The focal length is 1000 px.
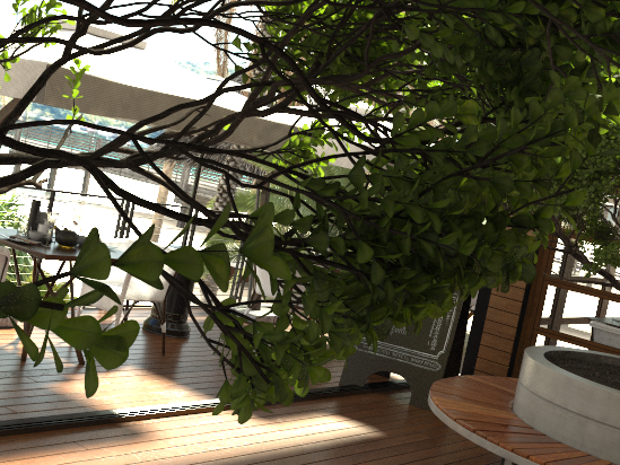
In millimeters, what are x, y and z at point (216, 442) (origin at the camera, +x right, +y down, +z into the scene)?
(-524, 1173, 5645)

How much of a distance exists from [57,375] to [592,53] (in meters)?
5.71

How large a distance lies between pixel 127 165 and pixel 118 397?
460cm

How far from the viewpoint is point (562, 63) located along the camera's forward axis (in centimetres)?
127

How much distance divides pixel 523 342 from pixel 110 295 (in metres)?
8.85

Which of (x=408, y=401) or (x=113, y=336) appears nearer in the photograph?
(x=113, y=336)

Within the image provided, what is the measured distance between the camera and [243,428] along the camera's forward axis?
19.9 ft

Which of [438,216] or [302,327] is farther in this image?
[302,327]

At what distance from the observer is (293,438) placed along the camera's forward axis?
6.06 meters

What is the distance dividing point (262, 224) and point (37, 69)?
497 centimetres

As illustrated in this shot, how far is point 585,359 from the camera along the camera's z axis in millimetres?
6159

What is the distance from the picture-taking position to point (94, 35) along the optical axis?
647 cm

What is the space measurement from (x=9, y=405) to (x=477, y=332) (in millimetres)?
4830

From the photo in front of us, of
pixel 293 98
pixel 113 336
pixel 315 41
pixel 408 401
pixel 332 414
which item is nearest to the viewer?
pixel 113 336

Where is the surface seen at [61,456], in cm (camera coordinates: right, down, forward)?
(-120, 108, 490)

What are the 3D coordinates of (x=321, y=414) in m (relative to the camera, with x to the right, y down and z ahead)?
(0.08, 1.22, 6.77)

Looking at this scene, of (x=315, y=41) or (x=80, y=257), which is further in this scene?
(x=315, y=41)

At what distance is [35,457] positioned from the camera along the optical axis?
482 centimetres

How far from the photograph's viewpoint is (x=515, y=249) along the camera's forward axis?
881mm

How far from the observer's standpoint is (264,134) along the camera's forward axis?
6610 mm

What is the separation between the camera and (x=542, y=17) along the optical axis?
117 centimetres

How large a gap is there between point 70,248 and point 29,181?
15.6 feet

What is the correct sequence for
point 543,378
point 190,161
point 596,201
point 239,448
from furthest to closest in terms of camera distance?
point 190,161 > point 239,448 > point 543,378 > point 596,201
